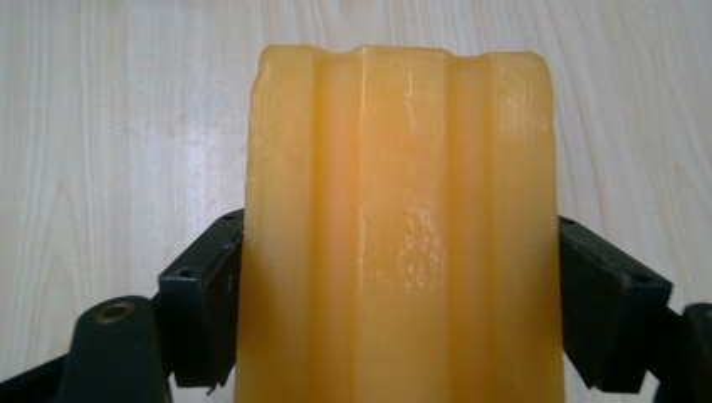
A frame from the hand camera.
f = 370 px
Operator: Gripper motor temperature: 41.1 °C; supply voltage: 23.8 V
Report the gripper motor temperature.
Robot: The gripper motor temperature is 41.1 °C.
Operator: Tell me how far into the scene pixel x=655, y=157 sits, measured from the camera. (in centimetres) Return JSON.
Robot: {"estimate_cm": 21.6}
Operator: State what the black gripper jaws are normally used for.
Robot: They are used for gripping and holding objects.
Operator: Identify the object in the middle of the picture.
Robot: It is a yellow-orange block with grooves running along it.
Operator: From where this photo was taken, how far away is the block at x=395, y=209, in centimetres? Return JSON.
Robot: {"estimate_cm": 7.4}
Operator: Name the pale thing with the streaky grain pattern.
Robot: A wood-grain surface
